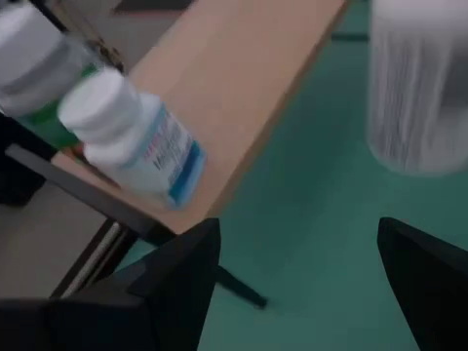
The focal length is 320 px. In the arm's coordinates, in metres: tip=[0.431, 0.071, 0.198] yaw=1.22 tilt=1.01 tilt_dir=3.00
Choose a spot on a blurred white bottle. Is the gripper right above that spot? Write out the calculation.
Blurred white bottle: pixel (445, 88)
Spot straight below the gripper: (360, 335)
Offset right in the picture: about 0.065 m
Offset up in the picture: about 0.063 m
Picture right, in the arm's axes = (cos(yaw), sin(yaw)) = (cos(1.22), sin(1.22)) = (0.344, 0.939)
Picture up, in the arm's axes = (-sin(yaw), cos(yaw)) = (-0.939, 0.344)
Move = offset right * picture right + offset up * picture up = 0.065 * (0.344, 0.939) + 0.063 * (-0.939, 0.344) = (-0.037, 0.083) m
Goal = tip + move = (0.431, 0.071) + (-0.037, 0.083) = (0.394, 0.154) m
Distance to move = sqrt((-0.037)^2 + 0.083^2) = 0.091 m
Lined up (within 0.02 m)? 0.091 >= 0.02, so no
